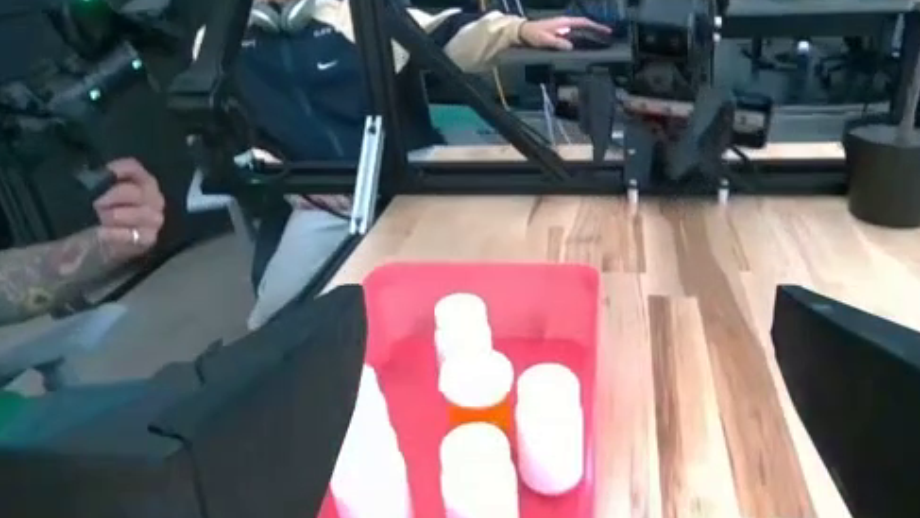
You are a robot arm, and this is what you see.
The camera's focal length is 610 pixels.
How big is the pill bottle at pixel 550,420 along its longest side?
7.8 centimetres

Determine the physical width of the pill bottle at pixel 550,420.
3.8 centimetres

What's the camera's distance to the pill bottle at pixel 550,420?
34.8 centimetres

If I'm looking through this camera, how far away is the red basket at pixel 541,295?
50.4 centimetres

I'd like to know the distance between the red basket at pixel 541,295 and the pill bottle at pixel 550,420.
16.4 centimetres

